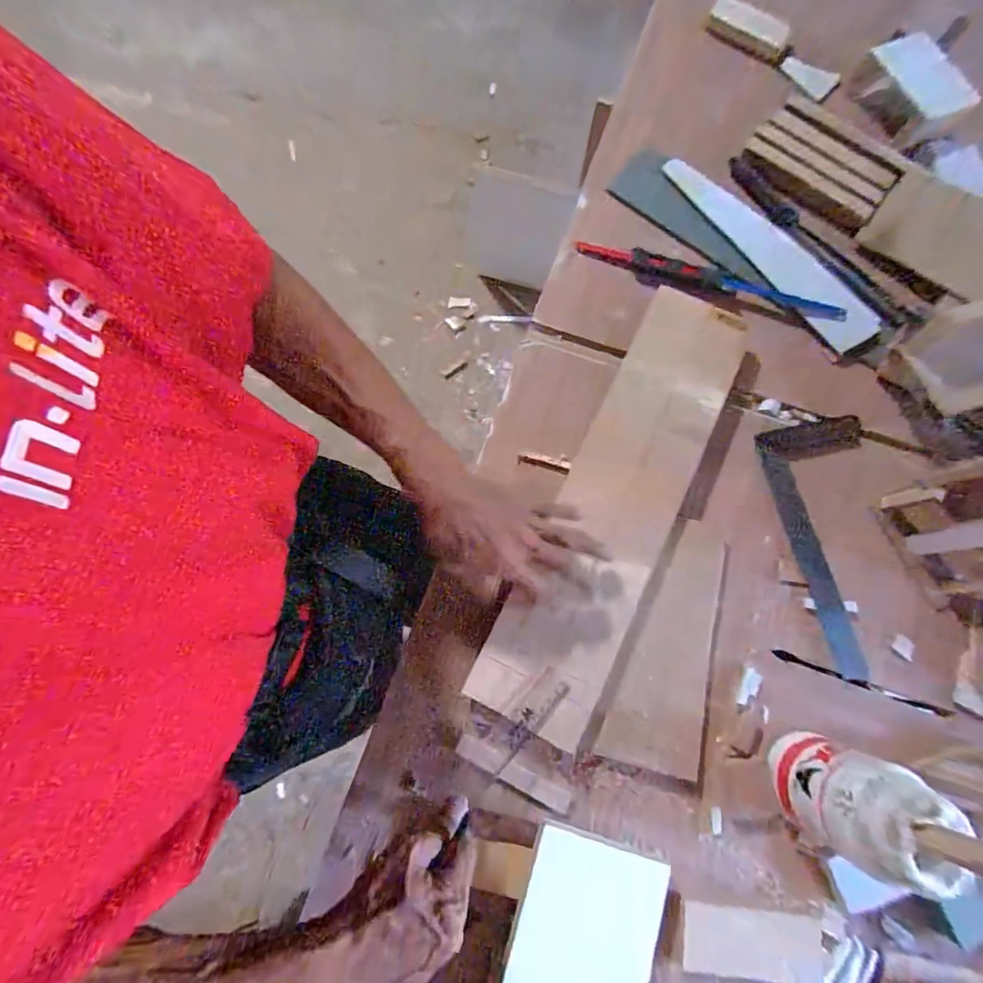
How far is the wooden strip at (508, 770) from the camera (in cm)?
43.5
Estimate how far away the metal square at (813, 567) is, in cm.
49.3
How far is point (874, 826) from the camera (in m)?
0.35
